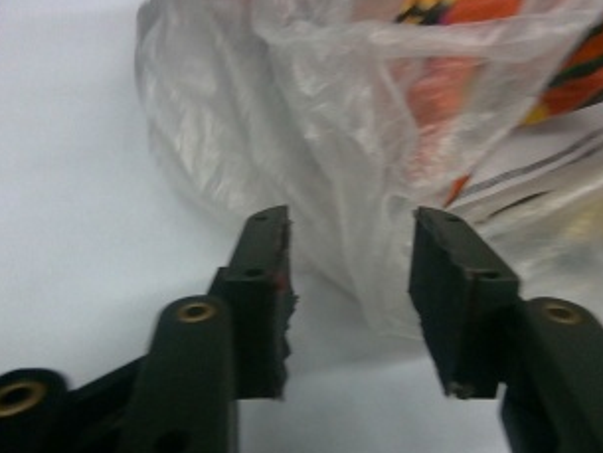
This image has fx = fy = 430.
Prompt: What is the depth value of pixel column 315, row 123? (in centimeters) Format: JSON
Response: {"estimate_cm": 12.5}

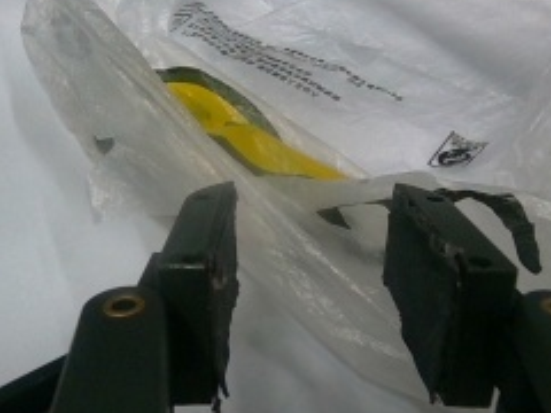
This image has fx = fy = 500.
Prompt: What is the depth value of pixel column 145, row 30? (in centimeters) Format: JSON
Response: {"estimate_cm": 23.8}

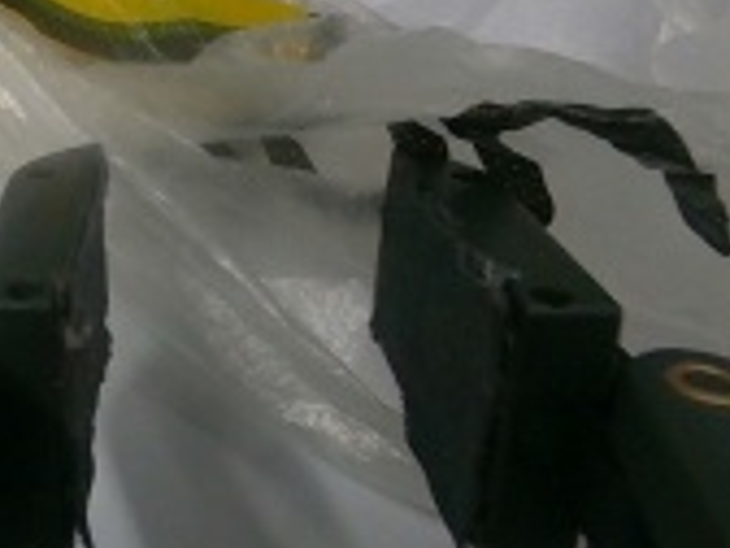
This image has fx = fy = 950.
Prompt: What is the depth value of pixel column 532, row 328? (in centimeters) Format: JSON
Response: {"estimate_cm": 7.5}

